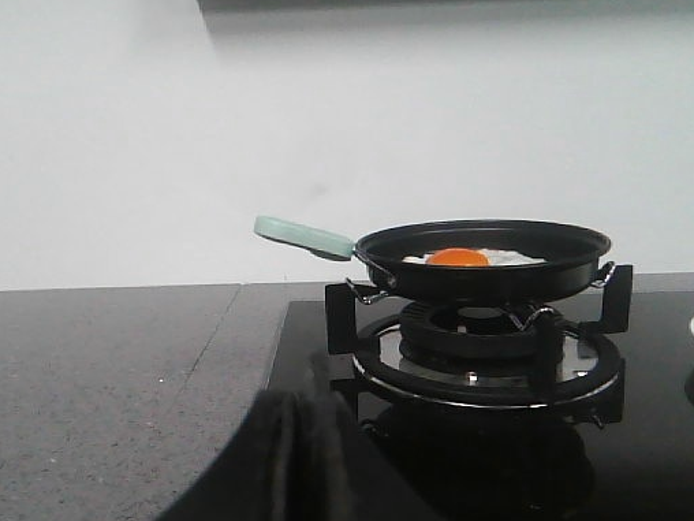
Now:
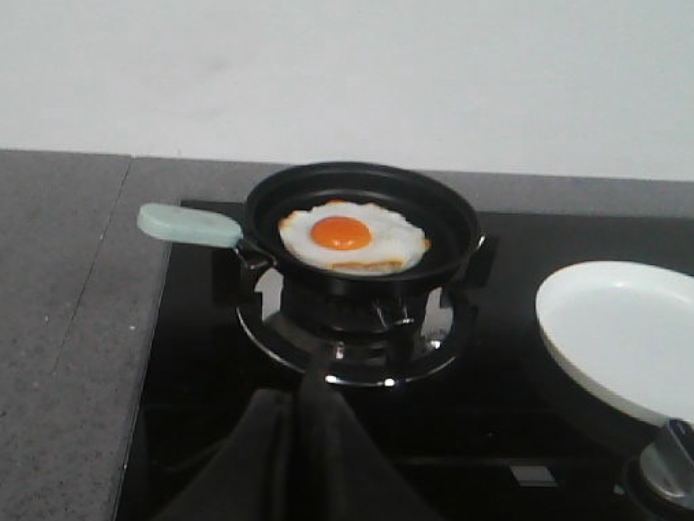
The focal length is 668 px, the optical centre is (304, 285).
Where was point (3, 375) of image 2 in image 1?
[116, 418]
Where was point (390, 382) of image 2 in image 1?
[536, 405]
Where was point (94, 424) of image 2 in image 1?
[210, 448]
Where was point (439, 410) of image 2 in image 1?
[603, 426]
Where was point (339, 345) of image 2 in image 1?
[471, 375]
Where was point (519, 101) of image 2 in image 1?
[621, 198]
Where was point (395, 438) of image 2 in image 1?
[555, 447]
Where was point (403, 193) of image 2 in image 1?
[517, 241]
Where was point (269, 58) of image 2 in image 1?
[366, 179]
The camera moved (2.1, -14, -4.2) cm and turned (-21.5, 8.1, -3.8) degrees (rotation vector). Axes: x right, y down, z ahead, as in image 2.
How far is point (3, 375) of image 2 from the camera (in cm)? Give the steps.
In image 1: (116, 418)
Lens distortion: small
With the camera's turn undone = (116, 418) rotated by (21.5, -8.1, 3.8) degrees = (8, 148)
Shift in y = 148 - 375 = -227 px
Pixels from centre = 148 - 285 = -137 px
Depth = (focal length × move down - pixels from centre × move ahead) / shift = (668 × (-14) - (-137) × (-4.2)) / (-227) = (-9352 - 575.4) / (-227) = -9927.4 / (-227) = 43.7 cm
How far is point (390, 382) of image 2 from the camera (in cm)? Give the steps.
In image 1: (536, 405)
Lens distortion: small
With the camera's turn undone = (536, 405) rotated by (21.5, -8.1, 3.8) degrees = (434, 163)
Shift in y = 163 - 382 = -219 px
Pixels from centre = 163 - 285 = -122 px
Depth = (focal length × move down - pixels from centre × move ahead) / shift = (668 × (-14) - (-122) × (-4.2)) / (-219) = (-9352 - 512.4) / (-219) = -9864.4 / (-219) = 45.0 cm
